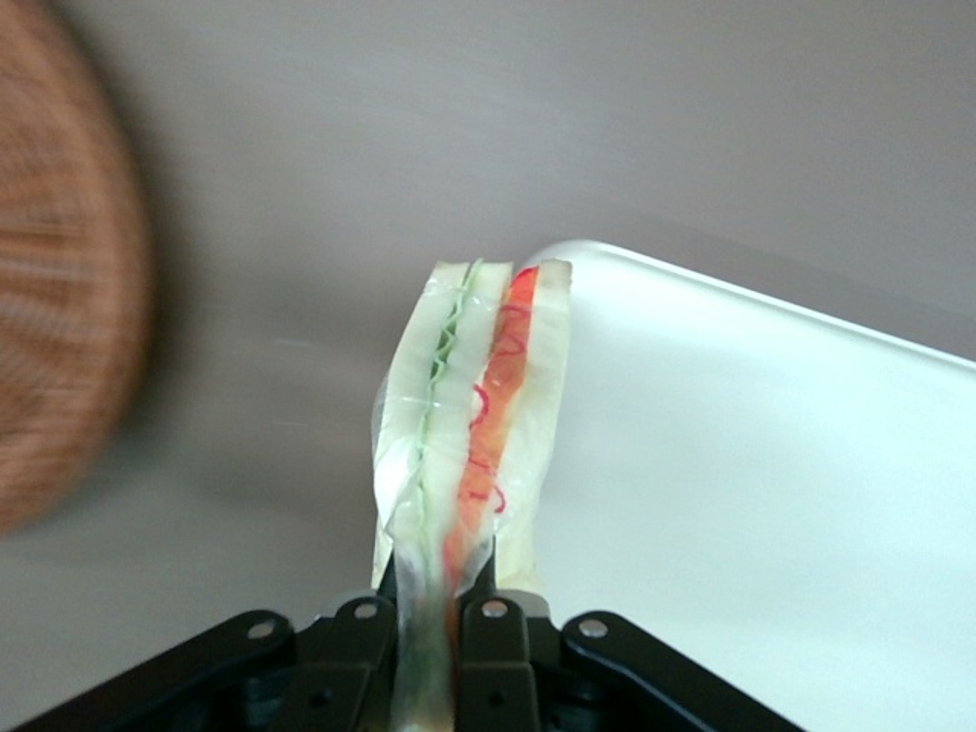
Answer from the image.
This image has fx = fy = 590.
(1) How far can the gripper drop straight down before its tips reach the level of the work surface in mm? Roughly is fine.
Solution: 146 millimeters
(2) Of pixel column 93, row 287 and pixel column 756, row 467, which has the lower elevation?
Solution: pixel column 756, row 467
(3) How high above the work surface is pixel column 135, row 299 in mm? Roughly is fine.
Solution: 33 millimeters
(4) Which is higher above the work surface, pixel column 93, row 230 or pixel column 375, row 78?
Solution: pixel column 93, row 230
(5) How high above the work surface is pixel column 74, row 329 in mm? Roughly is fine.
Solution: 17 millimeters
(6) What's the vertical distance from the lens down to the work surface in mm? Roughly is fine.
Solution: 291 millimeters
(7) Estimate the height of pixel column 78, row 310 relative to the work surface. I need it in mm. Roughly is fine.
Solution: 17 millimeters
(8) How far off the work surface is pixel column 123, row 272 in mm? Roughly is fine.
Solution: 34 millimeters
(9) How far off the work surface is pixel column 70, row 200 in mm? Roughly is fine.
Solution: 17 millimeters
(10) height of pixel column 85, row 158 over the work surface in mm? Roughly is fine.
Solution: 34 millimeters
